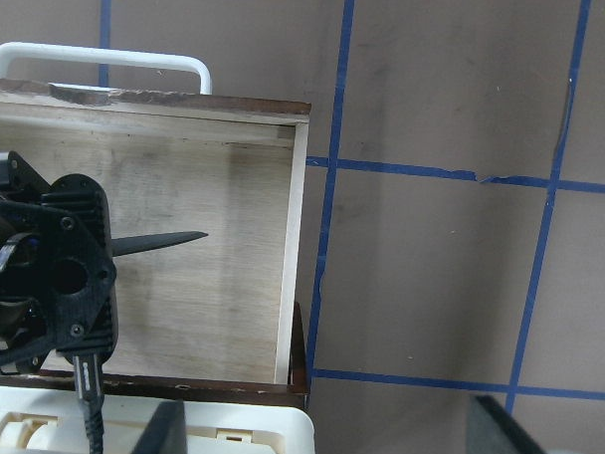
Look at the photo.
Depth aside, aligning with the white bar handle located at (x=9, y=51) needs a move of 8.8 inches to the left and 7.1 inches up.
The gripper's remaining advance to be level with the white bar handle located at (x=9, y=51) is 7.9 inches.
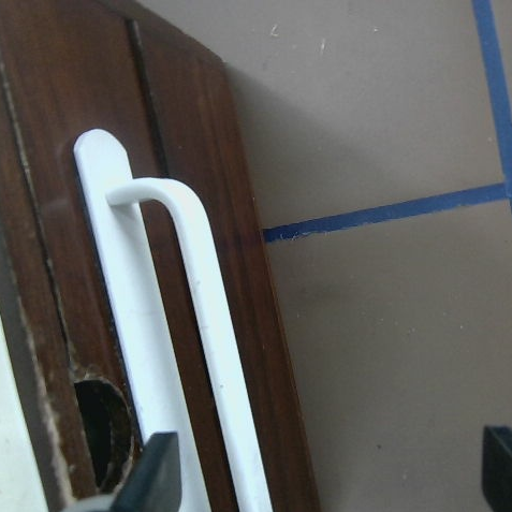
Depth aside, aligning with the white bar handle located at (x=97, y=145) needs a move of 3.2 inches to the left and 3.8 inches up.
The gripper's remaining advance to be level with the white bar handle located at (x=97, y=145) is 1.0 inches.
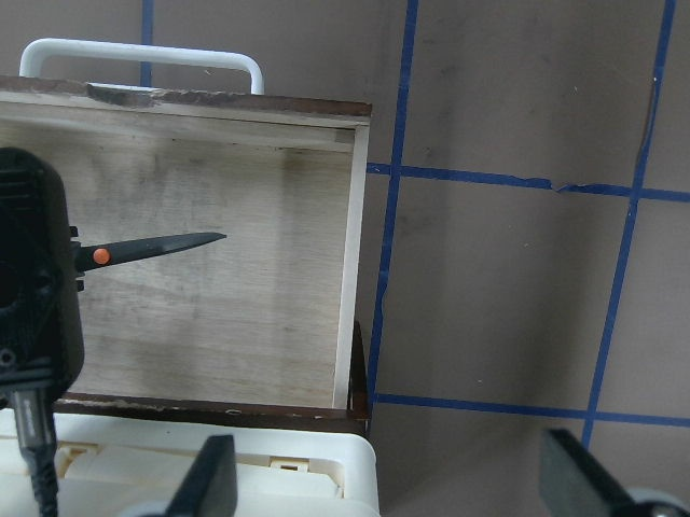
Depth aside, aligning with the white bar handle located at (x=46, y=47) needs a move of 8.6 inches to the left and 7.3 inches up.
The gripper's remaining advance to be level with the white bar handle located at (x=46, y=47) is 7.9 inches.
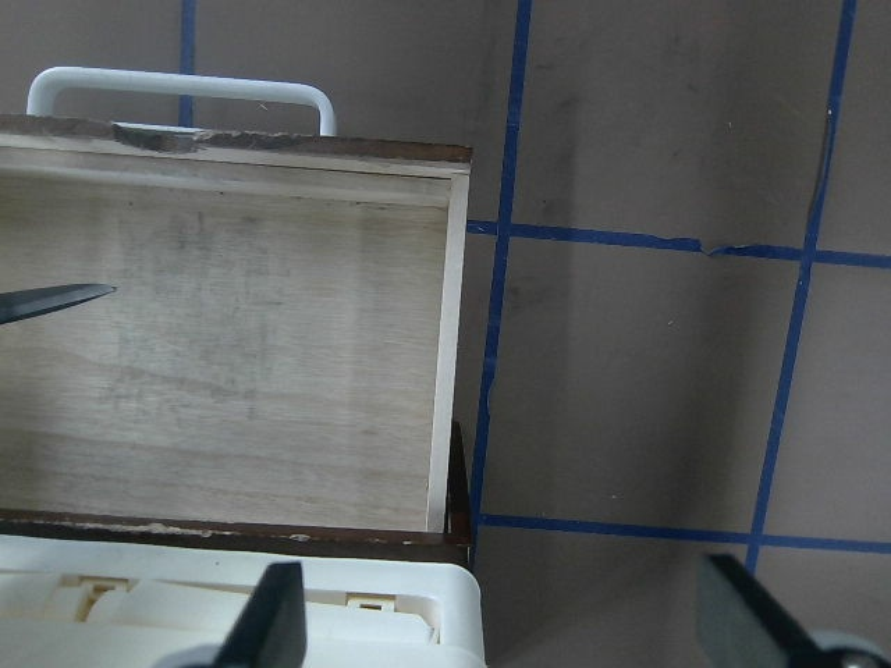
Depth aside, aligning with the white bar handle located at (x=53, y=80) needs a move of 9.0 inches to the left and 7.0 inches up.
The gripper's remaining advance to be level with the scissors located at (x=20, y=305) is 5.1 inches.
